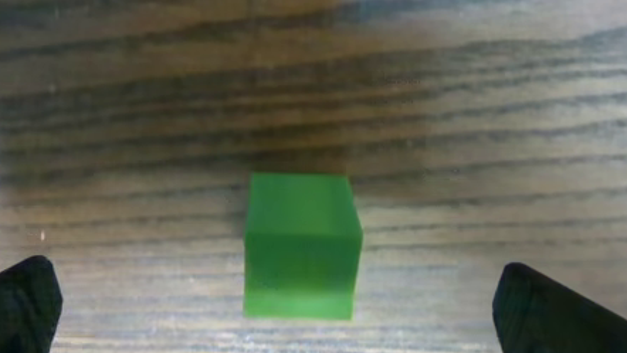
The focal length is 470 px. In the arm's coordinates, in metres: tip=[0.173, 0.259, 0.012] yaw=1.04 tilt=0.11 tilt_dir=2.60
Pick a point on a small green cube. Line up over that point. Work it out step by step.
Small green cube: at (304, 244)
Spot straight below the gripper: (276, 271)
Offset right in the image ≈ 0.006 m
Offset up in the image ≈ 0.007 m
Image right, in the arm's axes = (cos(yaw), sin(yaw)) = (cos(1.04), sin(1.04)) = (0.506, 0.862)
Image up, in the arm's axes = (-sin(yaw), cos(yaw)) = (-0.862, 0.506)
Move = offset right × image right + offset up × image up = 0.006 × (0.506, 0.862) + 0.007 × (-0.862, 0.506) = (-0.003, 0.009) m
Target = tip + move = (0.173, 0.259) + (-0.003, 0.009) = (0.170, 0.268) m
Length of the move = √((-0.003)² + 0.009²) = 0.009 m
Lined up before the move (within 0.02 m)? 0.009 < 0.02, so yes
